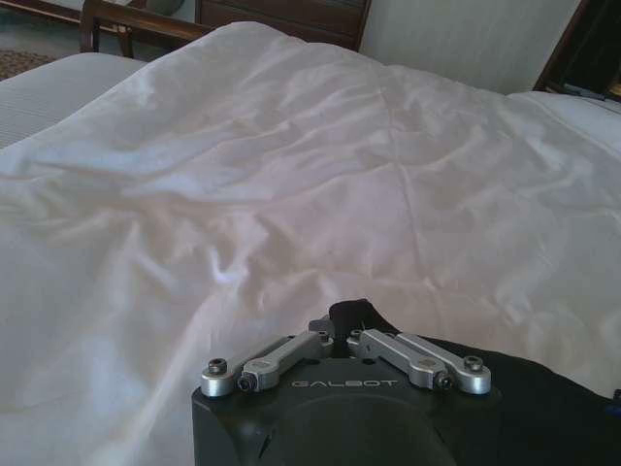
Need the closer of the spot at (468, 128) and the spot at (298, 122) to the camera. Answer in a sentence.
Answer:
Between the spot at (468, 128) and the spot at (298, 122), the one that comes first in depth is the spot at (298, 122).
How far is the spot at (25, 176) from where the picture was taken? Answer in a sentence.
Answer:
The spot at (25, 176) is at a depth of 0.376 m.
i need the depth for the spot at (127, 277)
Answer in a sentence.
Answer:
From where the picture was taken, the spot at (127, 277) is about 0.311 m away.
